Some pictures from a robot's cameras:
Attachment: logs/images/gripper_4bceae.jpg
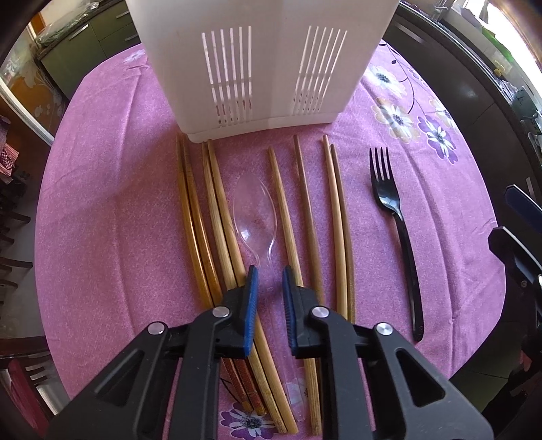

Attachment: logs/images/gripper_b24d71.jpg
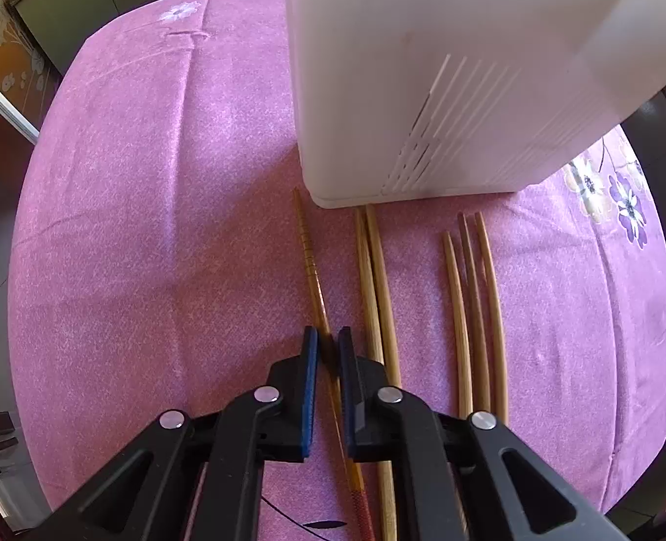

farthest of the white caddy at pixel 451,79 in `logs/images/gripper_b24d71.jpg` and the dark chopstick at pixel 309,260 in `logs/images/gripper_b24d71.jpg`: The dark chopstick.
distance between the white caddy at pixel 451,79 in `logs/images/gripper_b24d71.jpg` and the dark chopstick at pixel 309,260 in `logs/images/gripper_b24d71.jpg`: 10 cm.
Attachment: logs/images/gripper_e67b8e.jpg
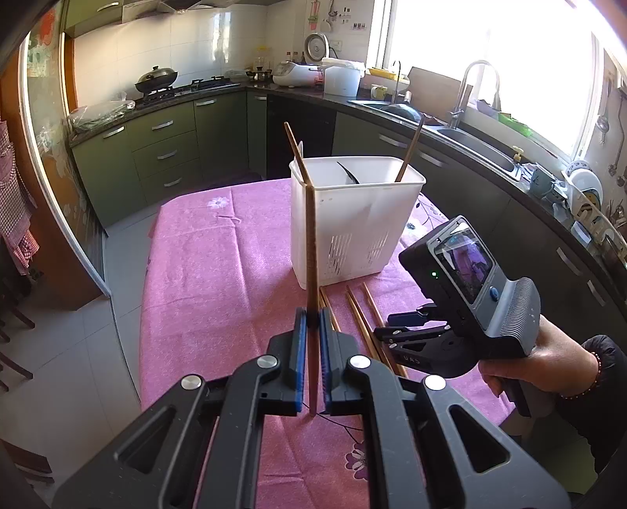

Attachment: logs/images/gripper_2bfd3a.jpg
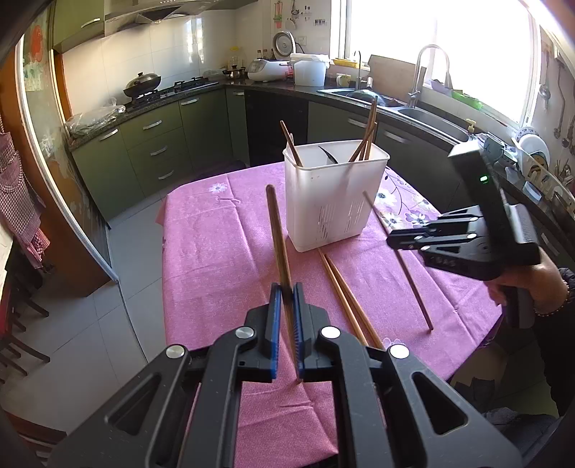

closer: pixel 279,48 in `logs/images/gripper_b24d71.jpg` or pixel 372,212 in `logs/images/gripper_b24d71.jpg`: Pixel 372,212 in `logs/images/gripper_b24d71.jpg`.
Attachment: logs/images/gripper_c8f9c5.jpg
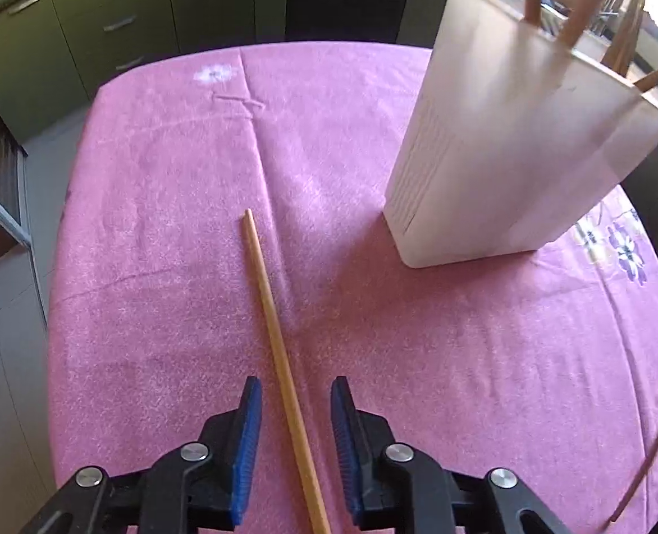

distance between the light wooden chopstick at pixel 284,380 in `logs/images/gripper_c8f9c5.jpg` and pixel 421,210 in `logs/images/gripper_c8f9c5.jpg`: 11 cm.
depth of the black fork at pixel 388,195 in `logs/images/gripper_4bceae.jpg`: 15 cm.
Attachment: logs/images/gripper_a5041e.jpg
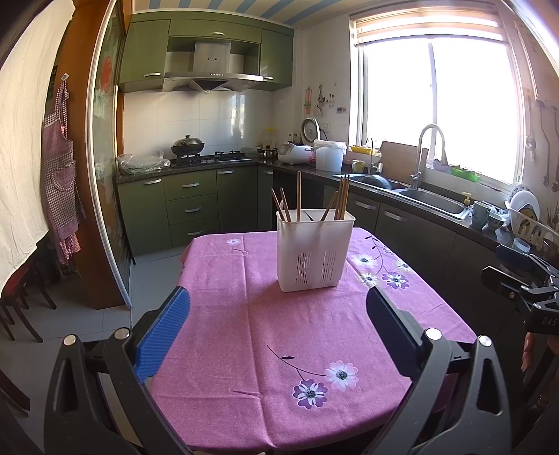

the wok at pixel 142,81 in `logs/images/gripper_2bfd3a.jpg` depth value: 106 cm.
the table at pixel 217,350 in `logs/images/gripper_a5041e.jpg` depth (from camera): 29 cm.
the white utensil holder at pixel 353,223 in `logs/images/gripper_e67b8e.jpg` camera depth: 25 cm.
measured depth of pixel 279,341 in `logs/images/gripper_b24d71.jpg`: 13 cm.
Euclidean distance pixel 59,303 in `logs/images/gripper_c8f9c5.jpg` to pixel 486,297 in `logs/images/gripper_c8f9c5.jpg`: 27 cm.
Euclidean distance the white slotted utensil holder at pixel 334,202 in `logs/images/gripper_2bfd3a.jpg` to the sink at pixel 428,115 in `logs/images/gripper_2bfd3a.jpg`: 109 cm.
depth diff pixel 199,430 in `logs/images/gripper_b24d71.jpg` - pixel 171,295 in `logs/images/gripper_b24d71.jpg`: -6 cm.
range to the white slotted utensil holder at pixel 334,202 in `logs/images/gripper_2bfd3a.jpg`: 30 cm.
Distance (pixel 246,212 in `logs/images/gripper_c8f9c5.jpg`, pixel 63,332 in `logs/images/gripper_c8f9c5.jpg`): 14 cm.
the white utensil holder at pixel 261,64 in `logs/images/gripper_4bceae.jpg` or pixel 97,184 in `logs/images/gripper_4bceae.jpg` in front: The white utensil holder at pixel 261,64 in `logs/images/gripper_4bceae.jpg`.
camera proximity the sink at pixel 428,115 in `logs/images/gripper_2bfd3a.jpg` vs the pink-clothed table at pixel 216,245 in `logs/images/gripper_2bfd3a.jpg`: The pink-clothed table.
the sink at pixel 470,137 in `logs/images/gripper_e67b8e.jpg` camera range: 87 cm.
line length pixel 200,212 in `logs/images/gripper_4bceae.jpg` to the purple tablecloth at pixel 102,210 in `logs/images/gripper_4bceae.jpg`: 10 cm.
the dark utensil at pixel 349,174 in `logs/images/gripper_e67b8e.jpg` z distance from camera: 26 cm.
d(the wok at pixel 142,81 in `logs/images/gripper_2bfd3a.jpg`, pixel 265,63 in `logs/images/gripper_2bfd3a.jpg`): 91 cm.
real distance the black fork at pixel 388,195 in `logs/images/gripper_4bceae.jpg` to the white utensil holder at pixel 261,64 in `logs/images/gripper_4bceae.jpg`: 13 cm.
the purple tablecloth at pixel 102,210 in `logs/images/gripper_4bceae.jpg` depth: 14 cm.
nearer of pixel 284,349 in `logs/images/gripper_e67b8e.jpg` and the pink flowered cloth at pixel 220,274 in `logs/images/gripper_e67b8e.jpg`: Pixel 284,349 in `logs/images/gripper_e67b8e.jpg`.
